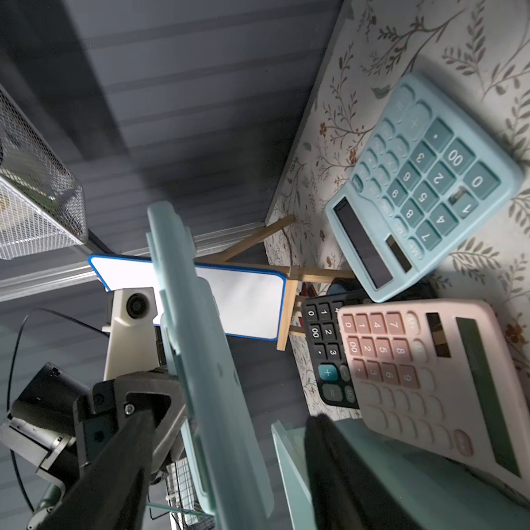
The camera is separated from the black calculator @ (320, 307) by 34 cm.
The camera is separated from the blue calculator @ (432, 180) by 22 cm.
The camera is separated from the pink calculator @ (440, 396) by 24 cm.
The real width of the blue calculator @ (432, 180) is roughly 15 cm.
